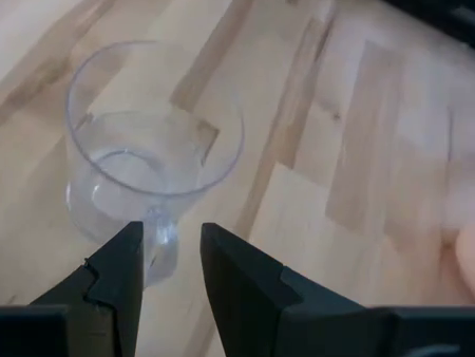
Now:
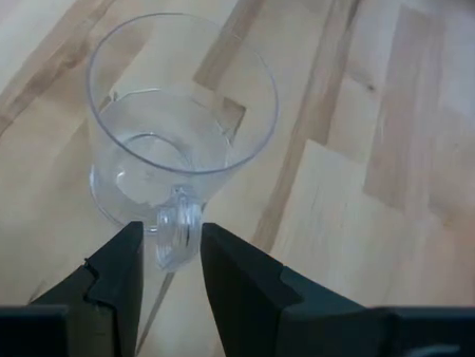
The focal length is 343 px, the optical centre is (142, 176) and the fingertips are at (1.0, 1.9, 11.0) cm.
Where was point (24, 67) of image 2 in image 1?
[5, 81]
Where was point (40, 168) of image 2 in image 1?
[17, 181]
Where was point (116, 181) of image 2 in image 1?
[92, 197]
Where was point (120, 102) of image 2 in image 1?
[97, 121]
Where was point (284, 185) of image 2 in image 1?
[252, 204]
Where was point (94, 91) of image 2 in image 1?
[73, 107]
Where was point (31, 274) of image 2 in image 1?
[3, 284]
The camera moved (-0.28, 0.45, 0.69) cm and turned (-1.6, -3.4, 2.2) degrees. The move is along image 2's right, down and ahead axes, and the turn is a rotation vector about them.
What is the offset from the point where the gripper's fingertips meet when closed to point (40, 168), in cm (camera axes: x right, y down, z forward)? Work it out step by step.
Match in image 1: (17, 181)
Lens distortion: small
With the camera's turn undone = (17, 181) rotated by (1.6, 3.4, -2.2) degrees = (40, 176)
Shift in y = 176 - 168 = 8 px, too small to triangulate
Estimated depth ≈ 19.2 cm
Right of the camera = (x - centre x) · depth / focal length = (40 - 142) · 19.2 / 343 = -5.7 cm
Down from the camera = (y - centre y) · depth / focal length = (168 - 176) · 19.2 / 343 = -0.4 cm
From the fingertips = (right, down, depth) - fingertips = (-5.7, -0.4, 19.2) - (1.0, 1.9, 11.0) = (-6.7, -2.3, 8.2) cm
Between the fingers? no
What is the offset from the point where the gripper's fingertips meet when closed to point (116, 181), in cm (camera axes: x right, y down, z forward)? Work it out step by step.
Match in image 1: (92, 197)
Lens distortion: small
With the camera's turn undone = (92, 197) rotated by (1.6, 3.4, -2.2) degrees = (113, 189)
Shift in y = 189 - 181 = 8 px, too small to triangulate
Estimated depth ≈ 18.7 cm
Right of the camera = (x - centre x) · depth / focal length = (116 - 142) · 18.7 / 343 = -1.4 cm
Down from the camera = (y - centre y) · depth / focal length = (181 - 176) · 18.7 / 343 = 0.3 cm
From the fingertips = (right, down, depth) - fingertips = (-1.4, 0.3, 18.7) - (1.0, 1.9, 11.0) = (-2.4, -1.6, 7.7) cm
Between the fingers? no
